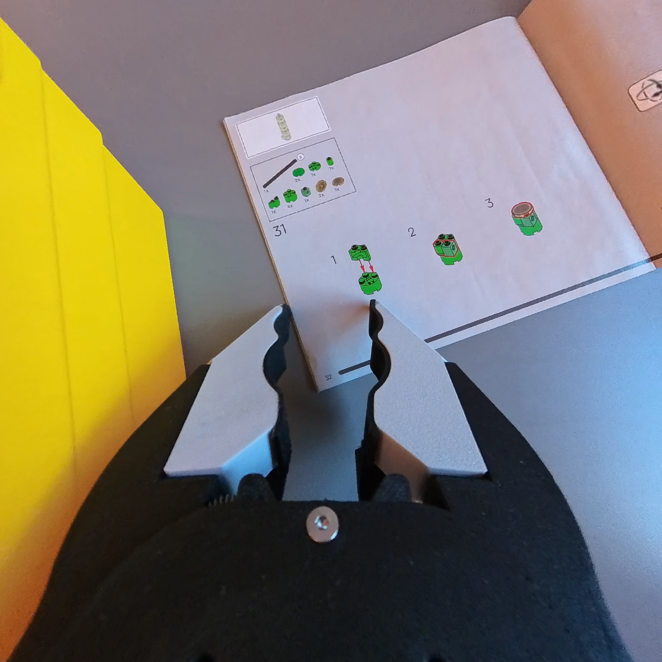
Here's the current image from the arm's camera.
<question>I'd like the distance from the camera to the spot at pixel (303,652). Use millimeters. Don't use digits.</question>
<answer>thirty-eight millimetres</answer>
<question>I'd like the distance from the camera to the spot at pixel (30,179). Use millimeters. Don't use digits.</question>
<answer>seventy-eight millimetres</answer>
<question>I'd like the distance from the camera to the spot at pixel (239,429). Use millimeters. Don't use digits.</question>
<answer>seventy-two millimetres</answer>
<question>I'd like the distance from the camera to the spot at pixel (492,324). Use millimeters. Don't use digits.</question>
<answer>one hundred fifty-one millimetres</answer>
